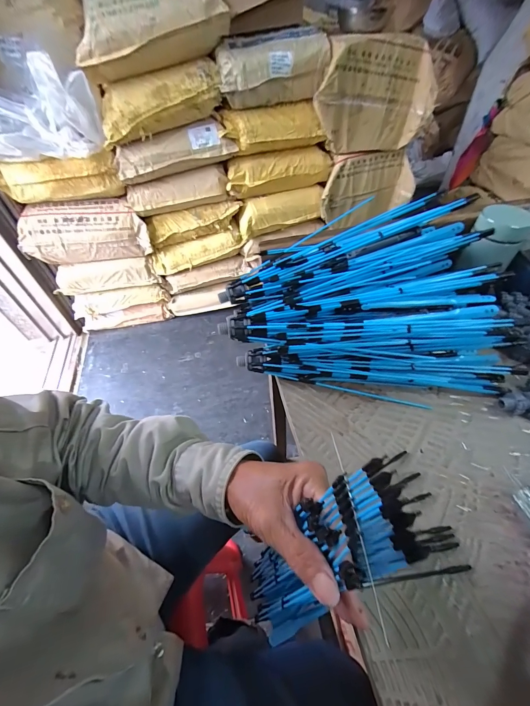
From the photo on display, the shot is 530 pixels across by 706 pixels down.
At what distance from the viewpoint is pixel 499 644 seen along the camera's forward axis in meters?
0.23

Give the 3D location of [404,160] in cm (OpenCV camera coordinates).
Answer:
(57.2, -79.1, 124.6)

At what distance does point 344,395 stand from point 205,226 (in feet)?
3.77

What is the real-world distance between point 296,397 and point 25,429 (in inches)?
10.36

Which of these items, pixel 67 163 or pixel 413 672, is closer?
pixel 413 672

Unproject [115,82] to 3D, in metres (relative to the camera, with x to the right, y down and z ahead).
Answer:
(-0.454, -0.820, 0.921)

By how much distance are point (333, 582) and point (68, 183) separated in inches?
53.01

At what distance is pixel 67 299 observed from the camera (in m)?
1.31

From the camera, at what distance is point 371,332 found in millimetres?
356

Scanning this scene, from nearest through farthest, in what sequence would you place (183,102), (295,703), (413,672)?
(413,672), (295,703), (183,102)

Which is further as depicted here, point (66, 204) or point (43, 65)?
point (66, 204)

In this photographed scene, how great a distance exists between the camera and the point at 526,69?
1.39 m

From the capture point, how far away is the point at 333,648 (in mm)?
427

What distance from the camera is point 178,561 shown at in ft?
1.44

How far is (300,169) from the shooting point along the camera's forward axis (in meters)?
1.20

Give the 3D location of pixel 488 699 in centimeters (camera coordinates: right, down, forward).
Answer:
(15.3, 23.7, 20.8)

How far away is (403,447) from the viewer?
323 millimetres

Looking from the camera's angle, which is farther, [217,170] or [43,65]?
[217,170]

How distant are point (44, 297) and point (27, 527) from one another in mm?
1386

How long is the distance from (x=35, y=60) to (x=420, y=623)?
135.9 cm

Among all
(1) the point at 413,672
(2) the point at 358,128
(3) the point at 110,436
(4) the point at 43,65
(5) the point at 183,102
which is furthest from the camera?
(2) the point at 358,128

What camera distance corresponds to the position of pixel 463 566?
0.834ft

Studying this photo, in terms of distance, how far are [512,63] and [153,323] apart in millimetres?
2223
